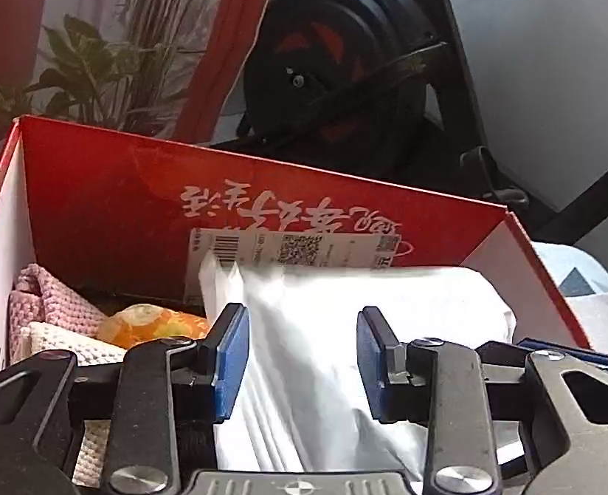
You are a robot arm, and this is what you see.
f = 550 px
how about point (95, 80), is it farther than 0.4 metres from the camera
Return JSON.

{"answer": true}

